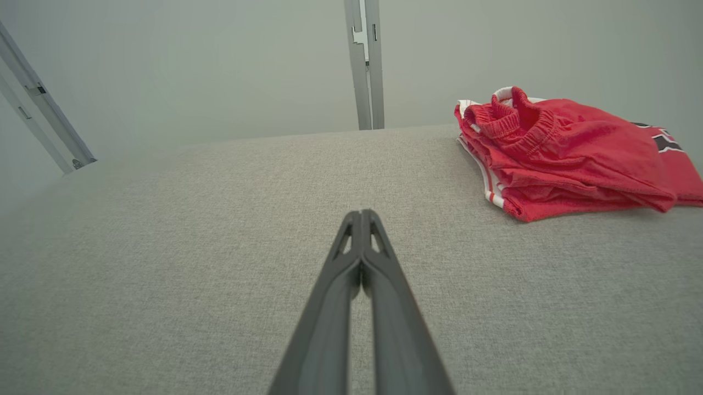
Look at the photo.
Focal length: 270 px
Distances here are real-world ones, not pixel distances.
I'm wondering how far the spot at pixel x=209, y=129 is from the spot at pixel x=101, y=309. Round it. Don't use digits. twenty-eight inches
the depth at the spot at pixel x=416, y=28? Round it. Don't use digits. twenty-five inches
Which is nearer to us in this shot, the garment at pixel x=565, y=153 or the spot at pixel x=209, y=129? the garment at pixel x=565, y=153
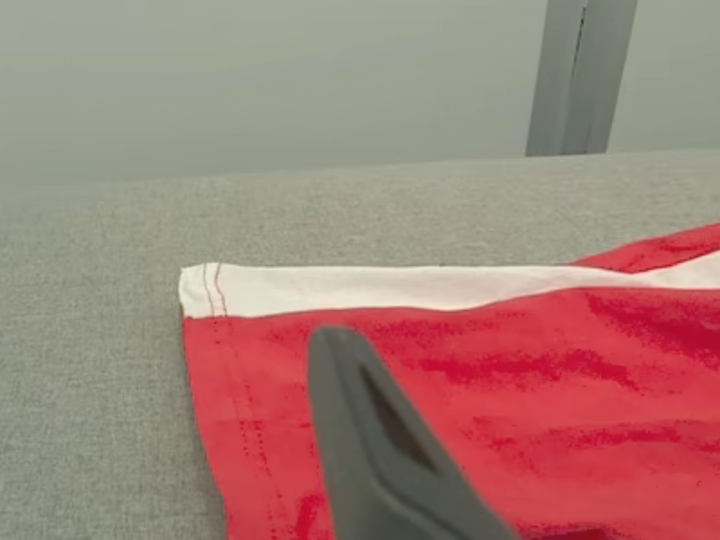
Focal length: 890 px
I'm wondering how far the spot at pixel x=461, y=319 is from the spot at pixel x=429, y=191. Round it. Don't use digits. seven inches
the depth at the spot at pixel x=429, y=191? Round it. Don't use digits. nineteen inches
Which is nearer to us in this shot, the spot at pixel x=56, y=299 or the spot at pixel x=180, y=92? the spot at pixel x=56, y=299
